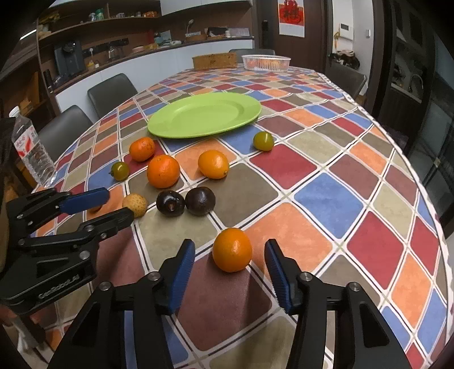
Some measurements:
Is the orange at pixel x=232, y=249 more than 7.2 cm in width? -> No.
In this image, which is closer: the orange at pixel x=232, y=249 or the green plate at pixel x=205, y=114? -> That would be the orange.
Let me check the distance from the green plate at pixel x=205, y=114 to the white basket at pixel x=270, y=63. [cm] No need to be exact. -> The distance is about 64 cm.
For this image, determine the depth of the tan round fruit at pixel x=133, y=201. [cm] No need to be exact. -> It's about 16 cm away.
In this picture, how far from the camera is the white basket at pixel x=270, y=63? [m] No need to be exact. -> 0.66 m, roughly.
